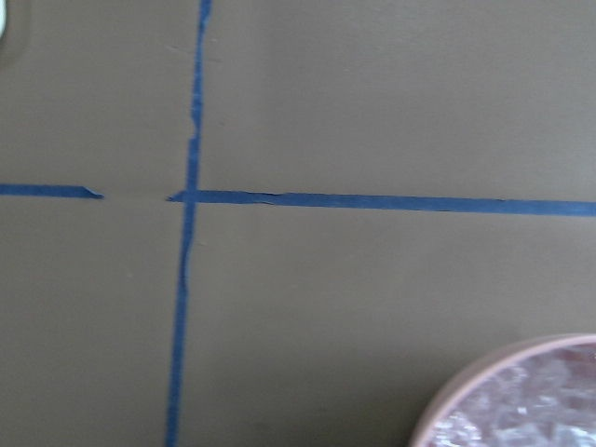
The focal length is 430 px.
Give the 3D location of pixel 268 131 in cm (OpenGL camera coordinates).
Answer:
(-2.3, 6.9, -33.0)

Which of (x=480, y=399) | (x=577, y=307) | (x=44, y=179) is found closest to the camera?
(x=480, y=399)

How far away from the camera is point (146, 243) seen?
34.2cm

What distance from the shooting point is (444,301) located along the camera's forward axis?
0.31m

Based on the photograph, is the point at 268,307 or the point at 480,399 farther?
the point at 268,307

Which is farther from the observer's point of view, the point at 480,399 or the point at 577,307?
the point at 577,307

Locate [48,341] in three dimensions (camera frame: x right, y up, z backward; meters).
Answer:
(-0.205, -0.098, -0.352)

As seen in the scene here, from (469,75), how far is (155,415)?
0.35m

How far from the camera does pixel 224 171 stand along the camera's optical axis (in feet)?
1.10

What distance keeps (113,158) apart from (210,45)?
120 mm

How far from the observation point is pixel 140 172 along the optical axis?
0.34 m

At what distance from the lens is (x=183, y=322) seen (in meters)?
0.34

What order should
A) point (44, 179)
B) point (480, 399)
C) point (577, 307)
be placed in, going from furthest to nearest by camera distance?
point (44, 179), point (577, 307), point (480, 399)

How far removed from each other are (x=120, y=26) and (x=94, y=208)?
0.490ft

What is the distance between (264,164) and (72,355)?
0.22 m

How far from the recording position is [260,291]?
0.33 m

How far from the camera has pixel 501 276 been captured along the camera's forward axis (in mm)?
304

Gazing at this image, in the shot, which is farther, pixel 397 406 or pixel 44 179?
pixel 44 179

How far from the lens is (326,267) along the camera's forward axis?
322mm

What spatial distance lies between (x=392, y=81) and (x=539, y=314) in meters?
0.20

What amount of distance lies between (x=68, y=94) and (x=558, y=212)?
0.39 m

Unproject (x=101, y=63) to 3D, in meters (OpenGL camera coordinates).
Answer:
(-0.161, 0.129, -0.351)

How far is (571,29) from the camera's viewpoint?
0.30 metres
